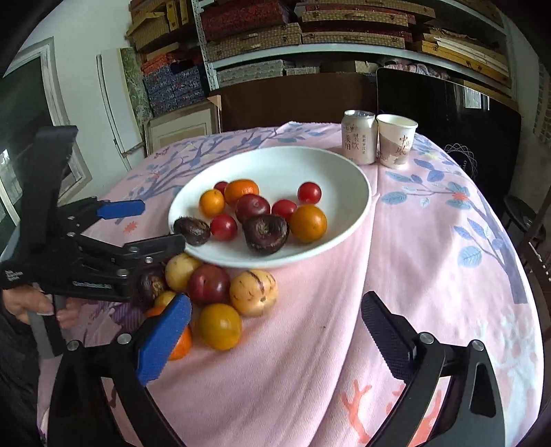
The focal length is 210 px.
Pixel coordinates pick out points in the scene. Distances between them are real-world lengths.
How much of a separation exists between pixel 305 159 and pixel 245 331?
27.4 cm

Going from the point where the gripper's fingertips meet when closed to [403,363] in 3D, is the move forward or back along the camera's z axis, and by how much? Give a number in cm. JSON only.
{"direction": "back", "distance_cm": 6.9}

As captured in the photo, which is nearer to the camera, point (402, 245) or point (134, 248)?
point (134, 248)

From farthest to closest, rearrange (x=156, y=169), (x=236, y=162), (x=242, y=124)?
(x=242, y=124)
(x=156, y=169)
(x=236, y=162)

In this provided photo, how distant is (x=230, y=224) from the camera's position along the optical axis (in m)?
0.222

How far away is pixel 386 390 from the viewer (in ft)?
0.348

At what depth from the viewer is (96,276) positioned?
0.295ft

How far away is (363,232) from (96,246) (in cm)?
25.0

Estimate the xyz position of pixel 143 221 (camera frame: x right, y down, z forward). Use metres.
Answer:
(-0.226, -0.023, 0.310)

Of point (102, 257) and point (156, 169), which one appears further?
point (156, 169)

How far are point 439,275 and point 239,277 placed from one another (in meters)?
0.185

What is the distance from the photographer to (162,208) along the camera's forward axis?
32.5 cm

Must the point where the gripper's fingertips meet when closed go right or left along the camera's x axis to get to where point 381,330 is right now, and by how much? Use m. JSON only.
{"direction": "right", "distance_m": 0.047}

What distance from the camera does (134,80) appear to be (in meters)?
0.965

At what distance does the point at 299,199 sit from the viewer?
254 mm

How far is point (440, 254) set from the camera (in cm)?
17.2

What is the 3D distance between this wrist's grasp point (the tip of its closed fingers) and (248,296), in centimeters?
3.3

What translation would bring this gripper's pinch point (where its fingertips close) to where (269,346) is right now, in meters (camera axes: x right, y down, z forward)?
(-0.007, 0.052, 0.022)

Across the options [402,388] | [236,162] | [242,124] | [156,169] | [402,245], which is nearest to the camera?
[402,388]

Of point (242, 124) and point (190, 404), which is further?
point (242, 124)

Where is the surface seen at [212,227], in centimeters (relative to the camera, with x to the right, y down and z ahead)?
(-7.0, -0.8, 22.2)

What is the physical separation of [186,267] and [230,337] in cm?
8.2

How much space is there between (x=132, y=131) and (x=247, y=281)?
5.334 feet

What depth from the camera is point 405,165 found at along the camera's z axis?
0.310 meters

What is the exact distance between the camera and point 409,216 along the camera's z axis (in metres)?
0.224

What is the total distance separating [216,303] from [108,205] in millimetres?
159

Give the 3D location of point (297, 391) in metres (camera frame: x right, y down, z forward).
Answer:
(0.014, 0.111, 0.120)
